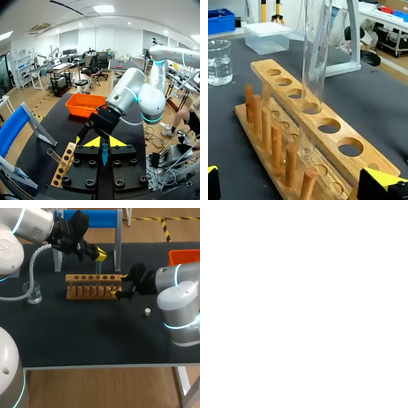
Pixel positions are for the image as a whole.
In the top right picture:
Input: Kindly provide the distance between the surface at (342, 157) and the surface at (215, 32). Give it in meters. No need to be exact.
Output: 1.72 meters
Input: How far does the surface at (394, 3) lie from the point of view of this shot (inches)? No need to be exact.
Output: 107 inches
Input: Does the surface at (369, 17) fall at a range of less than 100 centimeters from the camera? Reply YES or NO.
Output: NO
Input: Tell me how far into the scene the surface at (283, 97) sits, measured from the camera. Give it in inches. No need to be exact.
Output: 8 inches
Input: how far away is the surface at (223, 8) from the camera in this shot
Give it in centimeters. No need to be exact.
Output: 192 centimeters
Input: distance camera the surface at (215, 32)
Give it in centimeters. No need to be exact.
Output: 152 centimeters
